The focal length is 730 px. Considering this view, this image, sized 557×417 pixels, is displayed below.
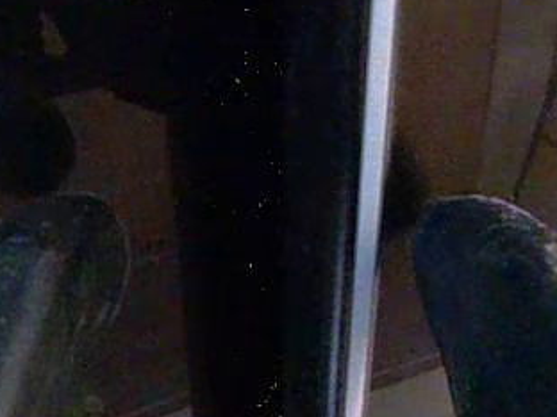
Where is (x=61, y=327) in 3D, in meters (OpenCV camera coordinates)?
(-0.021, 0.011, 0.069)

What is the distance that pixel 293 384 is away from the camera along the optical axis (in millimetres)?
128

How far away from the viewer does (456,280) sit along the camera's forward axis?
0.087 m

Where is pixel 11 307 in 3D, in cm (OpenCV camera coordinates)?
(-2.4, 0.9, 6.4)

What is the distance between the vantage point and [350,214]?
10.3 cm

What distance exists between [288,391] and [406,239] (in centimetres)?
4.0

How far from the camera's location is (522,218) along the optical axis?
0.087 meters

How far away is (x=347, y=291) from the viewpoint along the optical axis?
0.110 meters

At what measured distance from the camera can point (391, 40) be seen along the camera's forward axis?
91 mm

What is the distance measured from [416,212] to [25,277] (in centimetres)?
5.7

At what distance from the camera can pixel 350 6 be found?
90 mm

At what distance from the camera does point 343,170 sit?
0.101 meters

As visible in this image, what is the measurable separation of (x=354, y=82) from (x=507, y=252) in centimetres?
3.0

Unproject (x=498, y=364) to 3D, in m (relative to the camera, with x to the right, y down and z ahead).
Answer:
(0.022, 0.016, 0.075)

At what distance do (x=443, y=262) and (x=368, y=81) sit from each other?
0.082 feet

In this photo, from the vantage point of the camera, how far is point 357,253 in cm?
10.6
